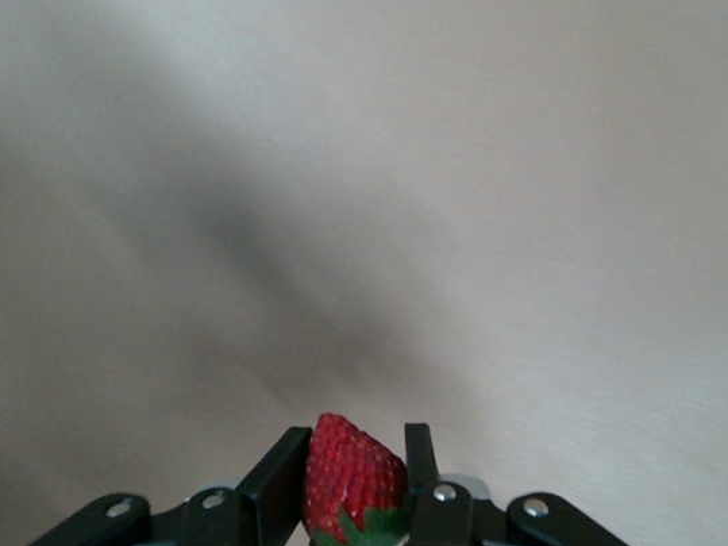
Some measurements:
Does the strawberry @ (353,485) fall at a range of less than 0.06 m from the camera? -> no
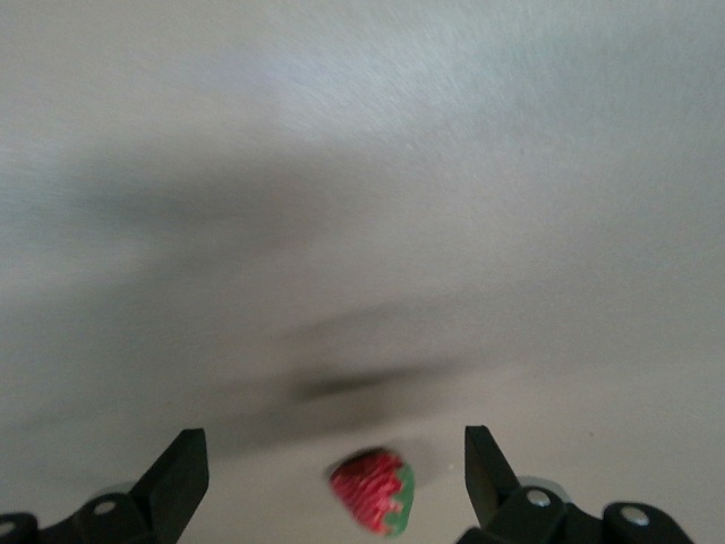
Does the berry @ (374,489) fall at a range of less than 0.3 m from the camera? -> yes
